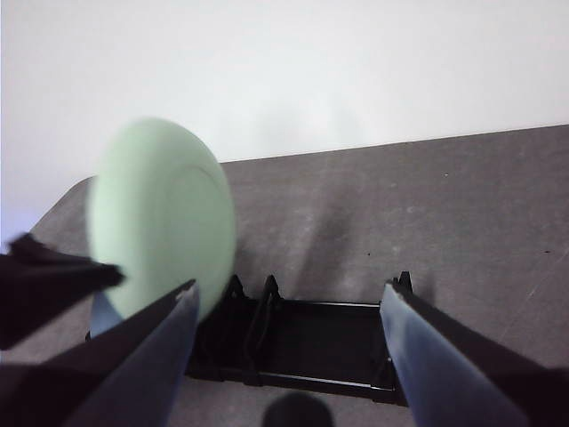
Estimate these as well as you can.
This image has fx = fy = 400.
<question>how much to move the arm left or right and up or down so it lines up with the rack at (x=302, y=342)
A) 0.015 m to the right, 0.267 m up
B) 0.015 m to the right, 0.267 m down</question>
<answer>B</answer>
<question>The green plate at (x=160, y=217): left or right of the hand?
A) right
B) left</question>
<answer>B</answer>
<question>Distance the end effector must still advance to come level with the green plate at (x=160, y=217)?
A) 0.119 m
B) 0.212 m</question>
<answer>B</answer>
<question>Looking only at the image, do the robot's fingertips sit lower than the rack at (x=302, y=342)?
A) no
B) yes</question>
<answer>A</answer>
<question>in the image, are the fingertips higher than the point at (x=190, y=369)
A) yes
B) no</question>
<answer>A</answer>
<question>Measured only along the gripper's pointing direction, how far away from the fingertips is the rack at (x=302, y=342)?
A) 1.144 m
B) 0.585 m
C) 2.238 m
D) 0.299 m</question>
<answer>D</answer>
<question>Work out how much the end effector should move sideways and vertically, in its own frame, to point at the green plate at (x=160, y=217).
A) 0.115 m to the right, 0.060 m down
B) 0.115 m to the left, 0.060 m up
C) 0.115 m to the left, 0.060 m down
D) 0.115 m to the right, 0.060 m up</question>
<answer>C</answer>
